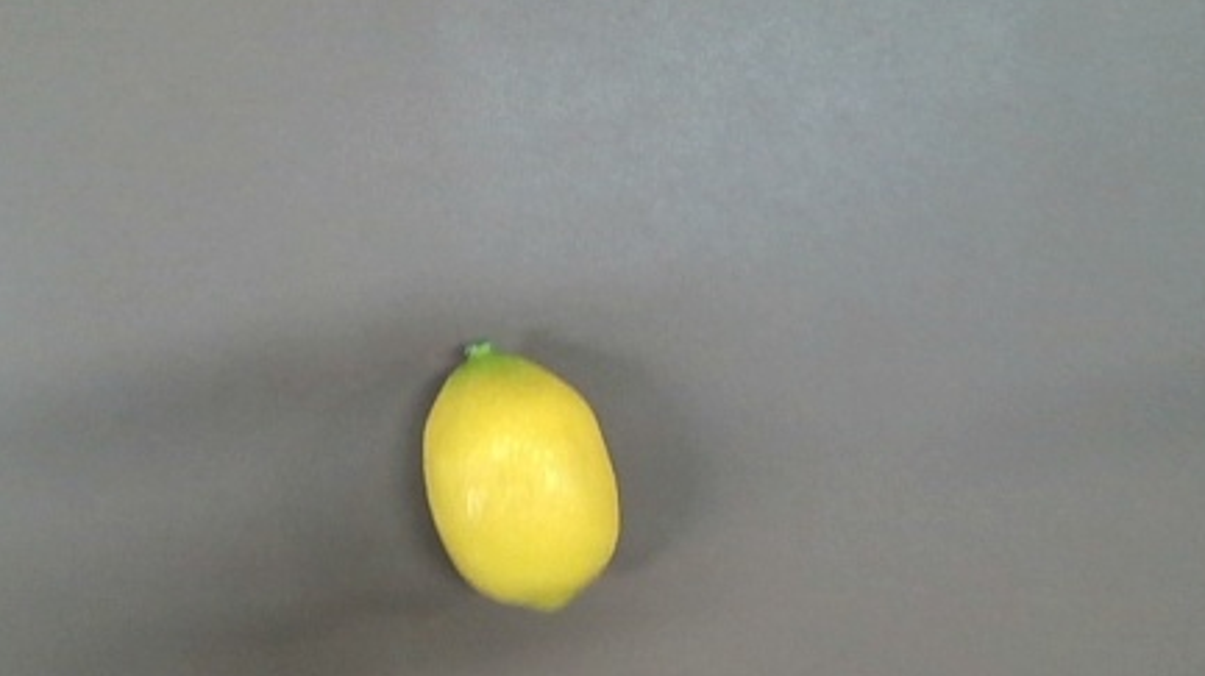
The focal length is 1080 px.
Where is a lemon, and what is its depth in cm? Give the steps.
Location: (524, 479)
Opposite edges: (502, 351), (539, 610)
Size in the image = √((539 - 502)² + (610 - 351)²) = 262 px
True size ≈ 8.7 cm
Depth = focal length × true size / size in the image = 1080 × 8.7 / 262 = 35.9 cm
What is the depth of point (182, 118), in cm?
37.7
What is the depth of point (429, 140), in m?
0.377
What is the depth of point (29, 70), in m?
0.374
